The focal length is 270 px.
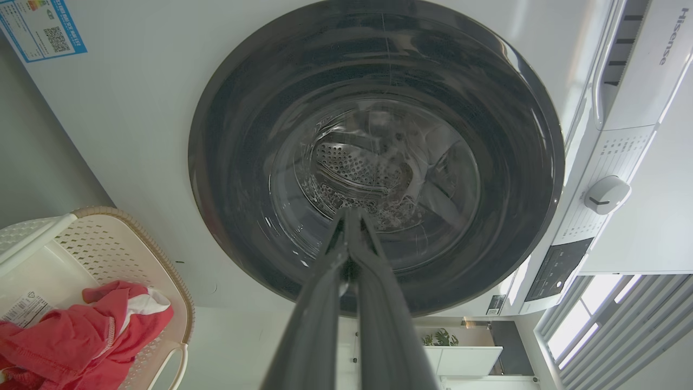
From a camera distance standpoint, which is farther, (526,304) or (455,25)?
(526,304)

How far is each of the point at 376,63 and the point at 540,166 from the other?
225 mm

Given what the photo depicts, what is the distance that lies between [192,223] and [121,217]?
0.10 m

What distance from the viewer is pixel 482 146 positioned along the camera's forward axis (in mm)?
324

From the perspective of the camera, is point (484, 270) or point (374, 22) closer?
point (374, 22)

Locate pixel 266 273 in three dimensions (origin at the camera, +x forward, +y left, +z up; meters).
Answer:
(0.463, 0.143, -0.119)

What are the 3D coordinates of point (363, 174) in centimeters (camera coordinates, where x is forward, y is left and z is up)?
(41.1, -2.5, 4.9)

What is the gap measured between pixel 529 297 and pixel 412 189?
1.214 feet

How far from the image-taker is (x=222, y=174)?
0.37 meters

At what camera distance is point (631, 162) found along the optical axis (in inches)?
14.13

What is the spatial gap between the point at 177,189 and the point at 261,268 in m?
0.19

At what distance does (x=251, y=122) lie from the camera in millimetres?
331

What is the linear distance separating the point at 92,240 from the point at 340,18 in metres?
0.47

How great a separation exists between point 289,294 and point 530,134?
0.44 metres

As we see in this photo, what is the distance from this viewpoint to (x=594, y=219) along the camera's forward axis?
1.378 feet

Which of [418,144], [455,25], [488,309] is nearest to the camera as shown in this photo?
[455,25]

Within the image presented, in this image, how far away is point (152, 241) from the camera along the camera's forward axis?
0.41m

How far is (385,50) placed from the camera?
27.1 cm

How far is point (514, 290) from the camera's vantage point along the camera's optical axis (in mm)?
509

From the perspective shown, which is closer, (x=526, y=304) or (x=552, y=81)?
(x=552, y=81)

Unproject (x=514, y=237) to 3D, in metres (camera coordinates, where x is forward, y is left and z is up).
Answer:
(0.368, -0.235, -0.045)

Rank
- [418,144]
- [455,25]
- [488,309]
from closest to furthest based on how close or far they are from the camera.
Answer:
[455,25]
[418,144]
[488,309]

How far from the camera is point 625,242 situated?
1.589ft
